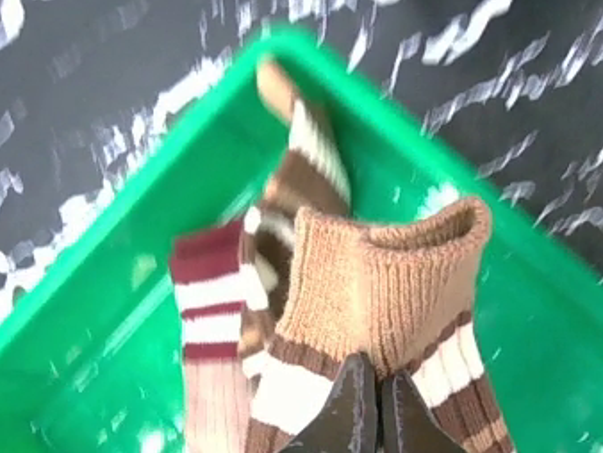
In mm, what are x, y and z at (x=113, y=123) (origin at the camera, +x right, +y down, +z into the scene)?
(-97, -52, 384)

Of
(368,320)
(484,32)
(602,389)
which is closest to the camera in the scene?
(368,320)

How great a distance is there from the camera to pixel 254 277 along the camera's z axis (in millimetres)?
274

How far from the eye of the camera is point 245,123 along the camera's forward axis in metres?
0.319

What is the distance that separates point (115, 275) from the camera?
12.93 inches

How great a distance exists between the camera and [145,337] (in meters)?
0.349

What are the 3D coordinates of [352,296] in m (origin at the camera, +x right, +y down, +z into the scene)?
(0.010, 0.014, 0.136)

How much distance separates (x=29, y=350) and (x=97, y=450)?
0.062 metres

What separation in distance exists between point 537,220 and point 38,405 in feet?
0.834

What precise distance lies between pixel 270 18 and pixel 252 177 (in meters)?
0.084

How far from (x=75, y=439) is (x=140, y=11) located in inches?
8.82

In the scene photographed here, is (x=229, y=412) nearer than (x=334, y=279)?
No

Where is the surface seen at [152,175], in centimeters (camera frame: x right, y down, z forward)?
(-6.1, -2.0, 30.3)

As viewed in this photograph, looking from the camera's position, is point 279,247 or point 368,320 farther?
point 279,247

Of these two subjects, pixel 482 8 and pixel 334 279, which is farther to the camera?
pixel 482 8

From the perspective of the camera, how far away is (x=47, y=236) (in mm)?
381

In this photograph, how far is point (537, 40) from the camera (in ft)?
1.065

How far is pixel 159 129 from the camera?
37.5cm

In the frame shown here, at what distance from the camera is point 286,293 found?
0.282 m

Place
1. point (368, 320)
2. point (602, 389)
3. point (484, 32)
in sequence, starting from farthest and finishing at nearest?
point (484, 32), point (602, 389), point (368, 320)

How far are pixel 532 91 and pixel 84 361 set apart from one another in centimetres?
25.0

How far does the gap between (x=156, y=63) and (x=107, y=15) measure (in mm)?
43

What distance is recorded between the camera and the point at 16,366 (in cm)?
32.1
